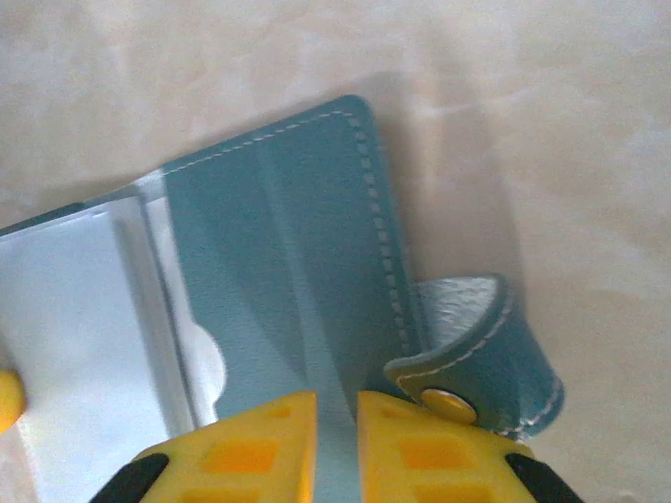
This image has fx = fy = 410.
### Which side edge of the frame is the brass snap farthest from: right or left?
left

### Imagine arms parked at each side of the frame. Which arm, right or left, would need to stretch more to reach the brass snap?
left

